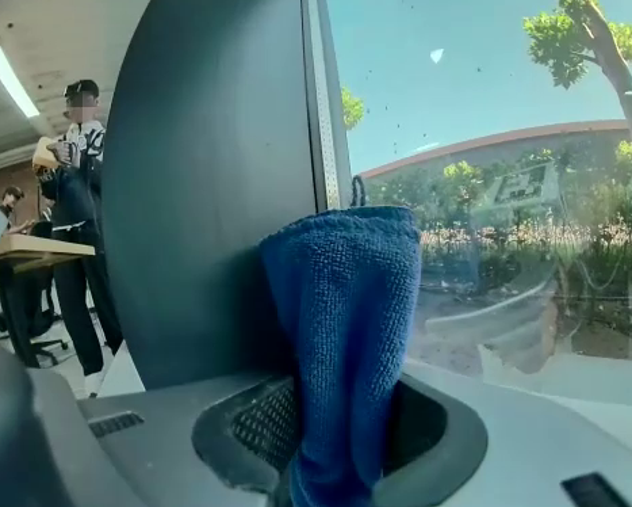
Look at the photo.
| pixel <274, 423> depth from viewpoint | 2.6 in |
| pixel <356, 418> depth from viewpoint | 2.5 in |
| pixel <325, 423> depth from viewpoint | 2.6 in |
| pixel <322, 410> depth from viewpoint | 2.6 in |
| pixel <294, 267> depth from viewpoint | 3.0 in |
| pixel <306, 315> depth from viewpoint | 2.8 in |
